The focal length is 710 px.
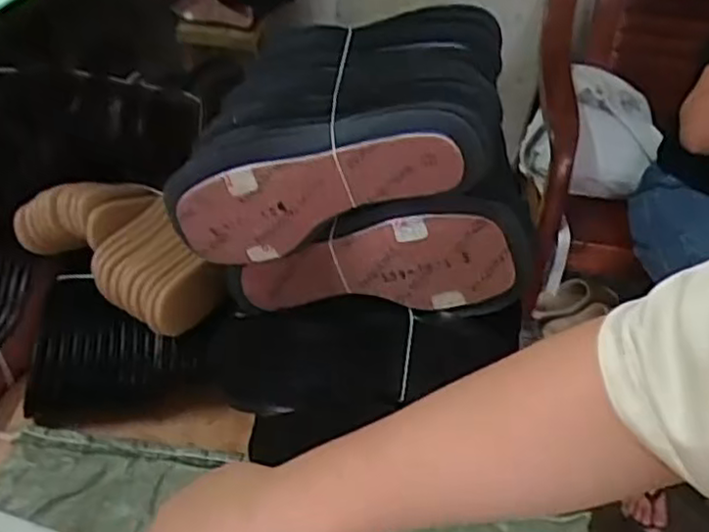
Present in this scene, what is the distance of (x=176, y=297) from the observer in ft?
2.007

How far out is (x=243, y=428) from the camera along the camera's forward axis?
2.249 feet

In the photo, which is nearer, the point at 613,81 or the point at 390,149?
the point at 390,149

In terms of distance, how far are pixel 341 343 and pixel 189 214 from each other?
0.521 feet

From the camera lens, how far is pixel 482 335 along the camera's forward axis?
1.879 ft

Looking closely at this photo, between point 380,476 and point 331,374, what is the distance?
0.777 ft

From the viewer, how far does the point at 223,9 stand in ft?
5.238

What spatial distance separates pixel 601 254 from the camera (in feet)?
5.157

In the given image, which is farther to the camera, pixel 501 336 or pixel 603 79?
pixel 603 79

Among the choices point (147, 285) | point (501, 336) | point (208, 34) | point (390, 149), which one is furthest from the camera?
point (208, 34)

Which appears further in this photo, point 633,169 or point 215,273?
point 633,169

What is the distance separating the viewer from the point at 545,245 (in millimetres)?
1548

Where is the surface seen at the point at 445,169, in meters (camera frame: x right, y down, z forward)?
(0.065, -0.069, 0.507)

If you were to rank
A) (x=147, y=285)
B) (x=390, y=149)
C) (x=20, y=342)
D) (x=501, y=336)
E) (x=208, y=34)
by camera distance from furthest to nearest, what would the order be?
(x=208, y=34) > (x=20, y=342) > (x=147, y=285) > (x=501, y=336) > (x=390, y=149)

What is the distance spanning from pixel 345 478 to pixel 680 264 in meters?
1.151

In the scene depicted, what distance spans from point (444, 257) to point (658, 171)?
42.99 inches

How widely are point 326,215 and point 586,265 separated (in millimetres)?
1193

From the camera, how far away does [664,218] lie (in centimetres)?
141.1

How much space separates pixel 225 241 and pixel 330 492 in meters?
0.256

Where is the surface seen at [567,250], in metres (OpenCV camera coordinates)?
(0.473, -0.035, 1.562)

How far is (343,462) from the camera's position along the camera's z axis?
35.7cm

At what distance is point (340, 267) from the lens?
1.890 feet

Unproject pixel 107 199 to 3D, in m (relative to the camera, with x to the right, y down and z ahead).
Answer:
(-0.238, -0.064, 0.683)
